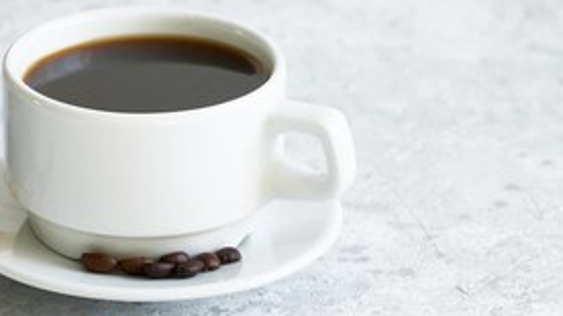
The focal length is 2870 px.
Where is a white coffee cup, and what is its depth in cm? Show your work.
Location: (160, 151)
Opposite edges: (5, 143), (351, 151)
Size in pixels = sqrt((351 - 5)^2 + (151 - 143)^2) = 346 px
Physical size: about 10.8 cm
Depth = focal length * physical size / size in pixels = 2870 * 10.8 / 346 = 89.6 cm
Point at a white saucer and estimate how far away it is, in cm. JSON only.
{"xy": [66, 276], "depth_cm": 88.8}
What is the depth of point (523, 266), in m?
0.938
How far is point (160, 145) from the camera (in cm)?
88.2
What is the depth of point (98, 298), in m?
0.898
